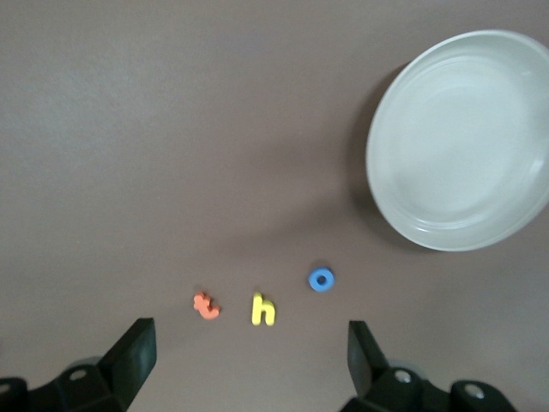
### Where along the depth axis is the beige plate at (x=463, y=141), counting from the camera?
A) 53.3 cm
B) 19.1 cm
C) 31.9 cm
C)

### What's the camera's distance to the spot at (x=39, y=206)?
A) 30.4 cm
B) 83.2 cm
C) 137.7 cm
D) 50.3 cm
A)

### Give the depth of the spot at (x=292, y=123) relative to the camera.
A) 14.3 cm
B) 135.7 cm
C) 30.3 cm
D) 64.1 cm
C)

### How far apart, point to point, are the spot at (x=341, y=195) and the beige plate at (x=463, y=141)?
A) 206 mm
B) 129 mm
B)

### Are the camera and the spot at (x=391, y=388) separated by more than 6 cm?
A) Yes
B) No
A)

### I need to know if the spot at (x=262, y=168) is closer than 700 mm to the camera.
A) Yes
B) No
A)

